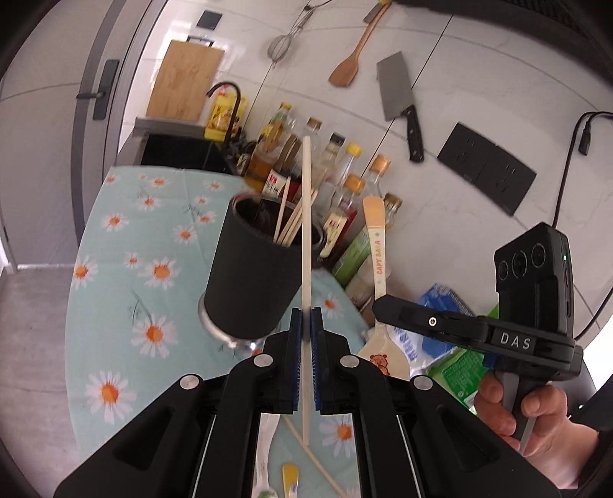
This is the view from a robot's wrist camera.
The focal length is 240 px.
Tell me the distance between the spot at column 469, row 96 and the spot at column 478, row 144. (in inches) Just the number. 4.2
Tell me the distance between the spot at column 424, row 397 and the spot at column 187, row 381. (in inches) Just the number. 3.0
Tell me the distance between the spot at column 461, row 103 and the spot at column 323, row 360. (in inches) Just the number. 19.0
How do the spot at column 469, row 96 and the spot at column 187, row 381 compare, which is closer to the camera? spot at column 187, row 381
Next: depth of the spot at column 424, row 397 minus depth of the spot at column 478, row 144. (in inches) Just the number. -9.3
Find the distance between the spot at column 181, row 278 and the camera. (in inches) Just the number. 12.5
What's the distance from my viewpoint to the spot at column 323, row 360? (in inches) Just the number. 3.1
